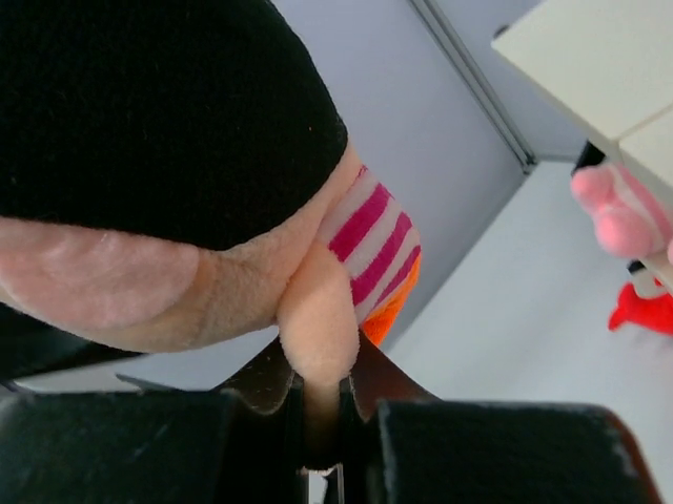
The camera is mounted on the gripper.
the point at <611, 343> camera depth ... 57.1 cm.
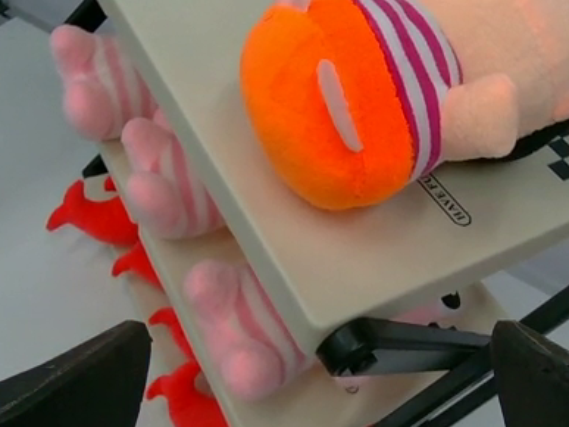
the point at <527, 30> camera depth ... 21.2 cm.
